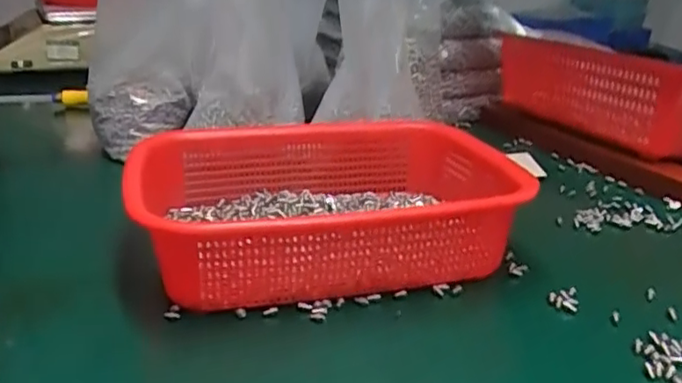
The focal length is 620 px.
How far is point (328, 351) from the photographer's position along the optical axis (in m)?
0.409

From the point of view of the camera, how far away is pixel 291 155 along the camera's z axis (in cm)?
56.4

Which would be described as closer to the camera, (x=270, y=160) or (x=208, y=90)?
(x=270, y=160)

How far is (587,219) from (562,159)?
0.581ft

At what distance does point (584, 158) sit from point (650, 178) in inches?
3.41

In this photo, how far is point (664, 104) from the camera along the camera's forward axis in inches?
23.84

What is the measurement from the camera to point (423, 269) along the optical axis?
1.409ft

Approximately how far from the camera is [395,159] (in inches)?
22.80

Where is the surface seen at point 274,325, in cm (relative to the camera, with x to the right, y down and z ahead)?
(-4.4, 8.9, 41.2)

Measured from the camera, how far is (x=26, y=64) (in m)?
1.115

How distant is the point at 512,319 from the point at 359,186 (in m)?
0.212

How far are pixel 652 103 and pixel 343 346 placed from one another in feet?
1.369

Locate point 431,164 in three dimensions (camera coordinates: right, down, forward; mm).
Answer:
(84, -25, 578)

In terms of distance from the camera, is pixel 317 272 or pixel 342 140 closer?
pixel 317 272

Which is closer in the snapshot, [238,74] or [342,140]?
[342,140]

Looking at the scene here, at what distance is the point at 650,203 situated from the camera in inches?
23.53

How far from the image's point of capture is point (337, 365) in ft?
1.338

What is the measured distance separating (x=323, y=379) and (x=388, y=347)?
47 mm

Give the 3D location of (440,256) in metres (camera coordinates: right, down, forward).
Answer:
(0.069, 0.045, 0.429)

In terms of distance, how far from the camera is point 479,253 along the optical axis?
44.1 cm

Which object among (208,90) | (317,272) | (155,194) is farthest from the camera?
(208,90)

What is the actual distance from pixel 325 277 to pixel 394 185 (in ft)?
0.686

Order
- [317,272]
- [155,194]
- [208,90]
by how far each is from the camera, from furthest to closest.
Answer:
[208,90]
[155,194]
[317,272]
